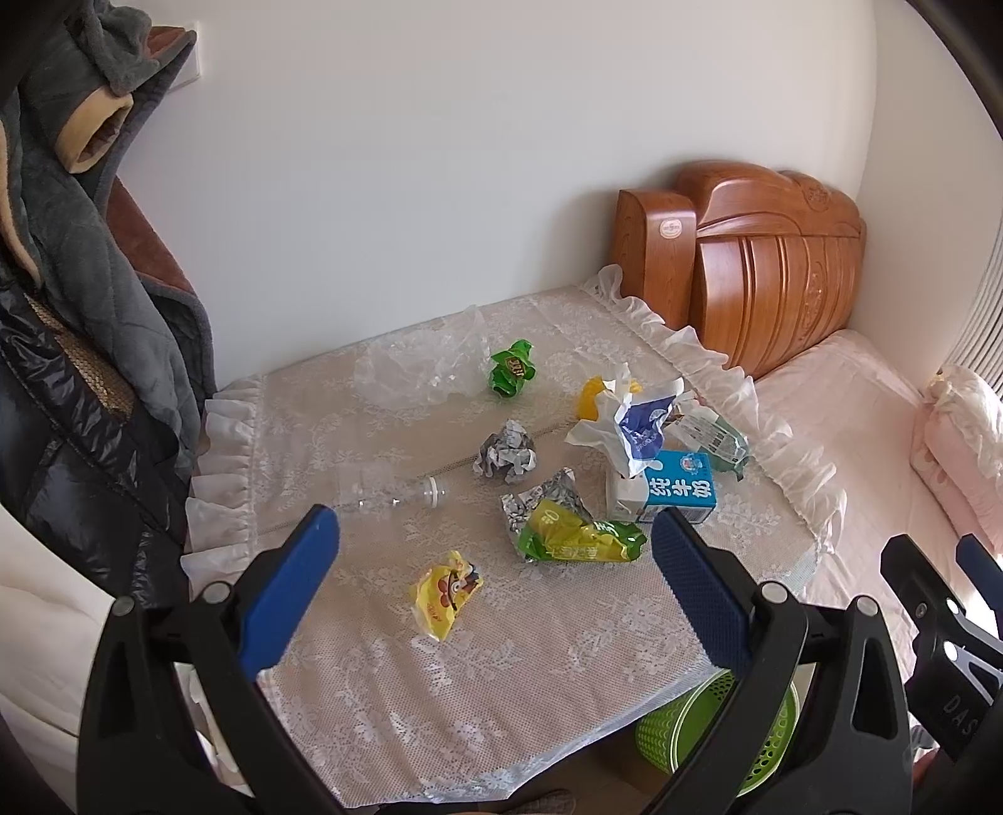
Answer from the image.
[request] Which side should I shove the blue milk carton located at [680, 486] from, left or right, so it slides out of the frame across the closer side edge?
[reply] Left.
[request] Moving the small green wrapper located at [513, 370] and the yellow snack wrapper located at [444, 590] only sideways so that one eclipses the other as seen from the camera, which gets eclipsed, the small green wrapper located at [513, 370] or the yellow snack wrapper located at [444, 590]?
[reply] The small green wrapper.
